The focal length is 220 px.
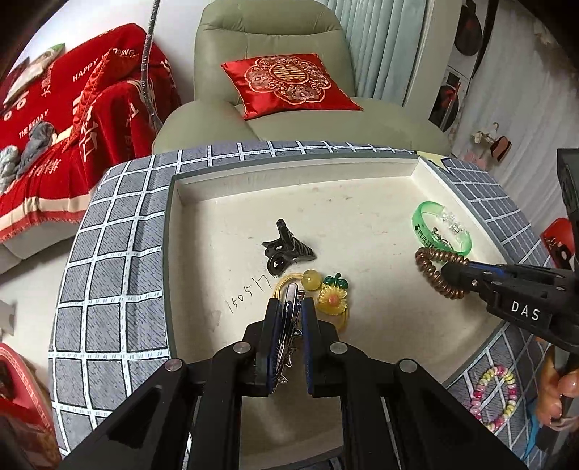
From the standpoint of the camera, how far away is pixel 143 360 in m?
0.106

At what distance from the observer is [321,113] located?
59.4cm

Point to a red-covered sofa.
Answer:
(72, 109)

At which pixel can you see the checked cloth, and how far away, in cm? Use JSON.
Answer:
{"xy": [109, 253], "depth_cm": 14.5}

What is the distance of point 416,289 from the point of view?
155 mm

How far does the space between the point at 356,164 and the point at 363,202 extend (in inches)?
1.76

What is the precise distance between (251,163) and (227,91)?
778 millimetres

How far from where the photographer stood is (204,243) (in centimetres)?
16.2

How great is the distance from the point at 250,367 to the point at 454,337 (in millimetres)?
157

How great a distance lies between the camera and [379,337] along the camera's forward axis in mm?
130

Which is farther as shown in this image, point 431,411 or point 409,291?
point 409,291

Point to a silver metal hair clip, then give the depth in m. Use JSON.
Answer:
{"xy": [290, 325], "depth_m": 0.114}

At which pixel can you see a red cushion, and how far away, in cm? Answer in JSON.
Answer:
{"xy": [290, 83], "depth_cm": 59.6}

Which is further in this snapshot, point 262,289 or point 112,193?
point 112,193

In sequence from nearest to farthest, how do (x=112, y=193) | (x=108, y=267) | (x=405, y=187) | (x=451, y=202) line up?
1. (x=108, y=267)
2. (x=112, y=193)
3. (x=451, y=202)
4. (x=405, y=187)

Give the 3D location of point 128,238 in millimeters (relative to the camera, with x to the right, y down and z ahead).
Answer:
(-144, -7, 158)

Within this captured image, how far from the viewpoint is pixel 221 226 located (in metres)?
0.174

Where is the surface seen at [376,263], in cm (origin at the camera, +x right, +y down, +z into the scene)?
(6.6, 1.3, 16.6)

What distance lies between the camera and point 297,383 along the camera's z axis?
0.110 metres

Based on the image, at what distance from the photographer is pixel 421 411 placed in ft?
0.135

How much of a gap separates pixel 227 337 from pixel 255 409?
0.153 ft

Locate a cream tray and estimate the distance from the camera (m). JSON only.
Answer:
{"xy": [290, 170], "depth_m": 0.200}
